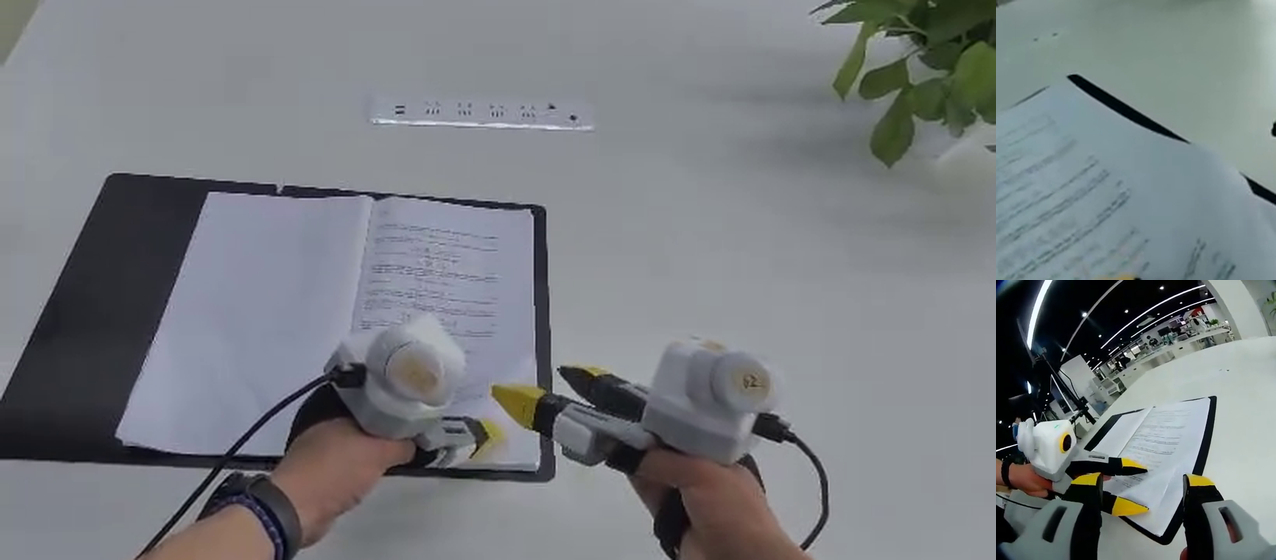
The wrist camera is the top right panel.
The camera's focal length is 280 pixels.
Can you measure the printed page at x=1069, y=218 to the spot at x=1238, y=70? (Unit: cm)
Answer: 22.5
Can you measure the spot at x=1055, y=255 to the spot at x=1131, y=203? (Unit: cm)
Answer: 5.4
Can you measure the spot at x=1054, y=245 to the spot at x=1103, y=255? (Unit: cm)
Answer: 3.0
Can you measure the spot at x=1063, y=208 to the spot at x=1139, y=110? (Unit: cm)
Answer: 11.2
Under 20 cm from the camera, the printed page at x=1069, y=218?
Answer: yes
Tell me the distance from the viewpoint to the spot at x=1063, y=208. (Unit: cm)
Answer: 16.3
